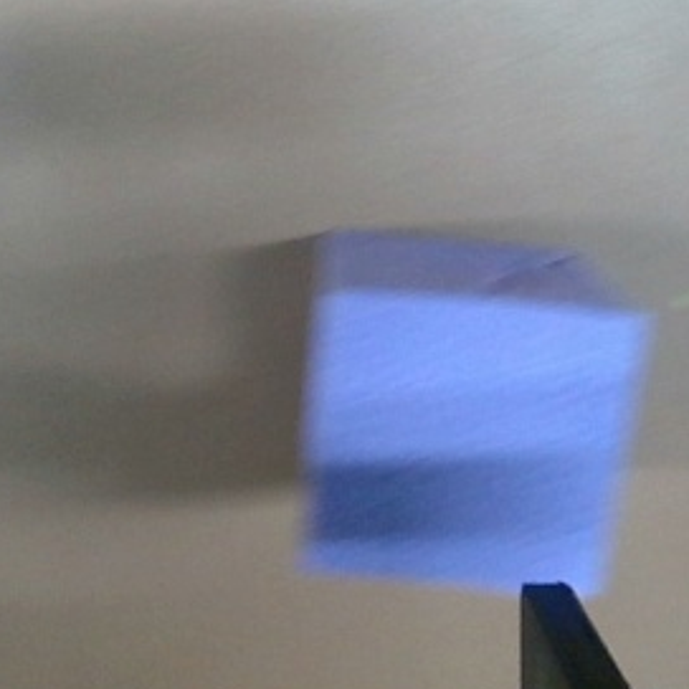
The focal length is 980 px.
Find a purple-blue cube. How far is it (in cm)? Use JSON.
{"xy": [477, 366], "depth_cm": 18.5}
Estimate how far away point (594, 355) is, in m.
0.183
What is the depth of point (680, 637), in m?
0.260
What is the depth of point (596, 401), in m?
0.184
